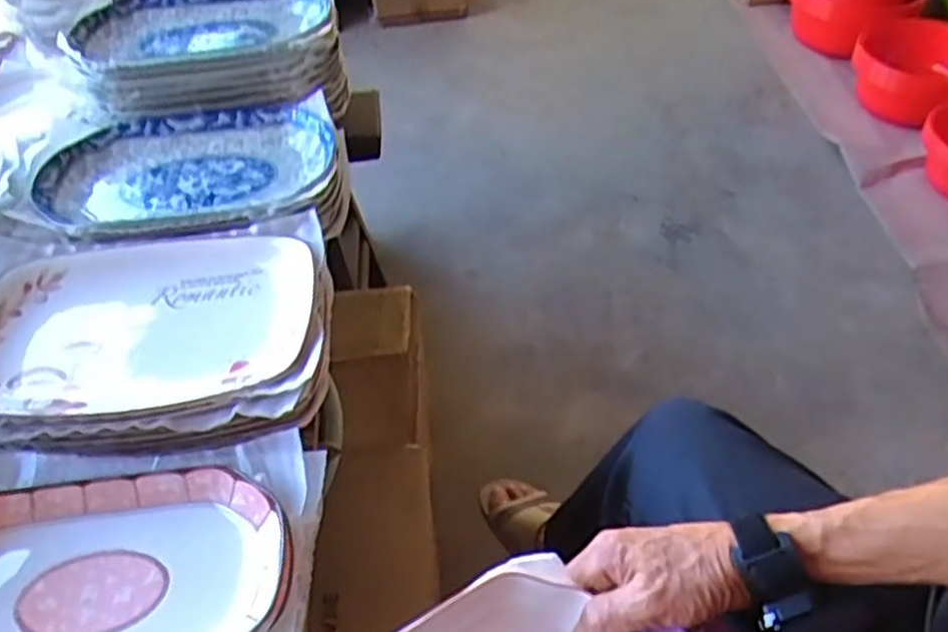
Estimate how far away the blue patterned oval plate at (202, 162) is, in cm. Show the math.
Endpoints: (29, 191), (338, 158)
True size ≈ 34.0 cm
Size in pixels = √((338 − 29)² + (191 − 158)²) = 311 px
Focal length ≈ 740 px
Distance = focal length × true size / size in pixels = 740 × 34.0 / 311 = 80.9 cm
